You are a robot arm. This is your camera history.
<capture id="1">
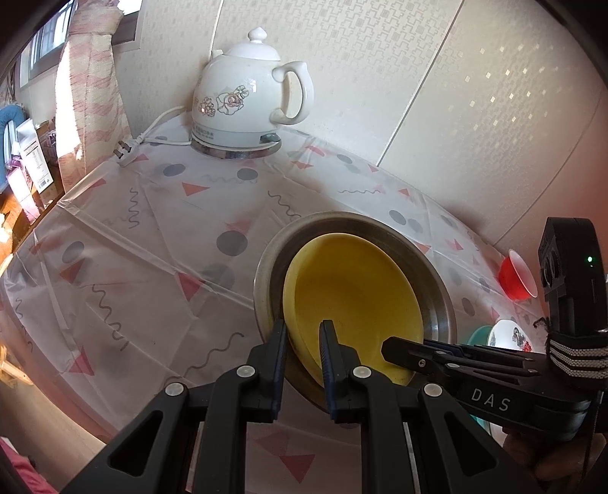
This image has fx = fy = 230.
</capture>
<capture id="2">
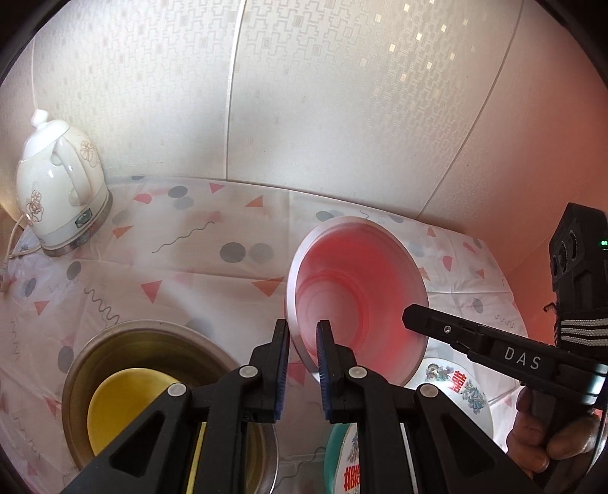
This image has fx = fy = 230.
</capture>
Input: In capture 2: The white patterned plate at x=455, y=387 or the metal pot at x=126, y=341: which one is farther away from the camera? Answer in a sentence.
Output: As for the white patterned plate at x=455, y=387 and the metal pot at x=126, y=341, the farther away is the white patterned plate.
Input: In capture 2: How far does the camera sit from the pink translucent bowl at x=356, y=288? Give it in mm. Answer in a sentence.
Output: The photo places the pink translucent bowl at x=356, y=288 at a depth of 188 millimetres.
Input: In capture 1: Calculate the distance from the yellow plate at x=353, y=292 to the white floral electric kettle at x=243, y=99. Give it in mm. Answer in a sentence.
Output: In the real scene, the yellow plate at x=353, y=292 and the white floral electric kettle at x=243, y=99 are separated by 263 millimetres, point to point.
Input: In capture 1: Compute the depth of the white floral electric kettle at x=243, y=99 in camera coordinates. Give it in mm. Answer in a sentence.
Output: The white floral electric kettle at x=243, y=99 appears at a camera distance of 232 millimetres.
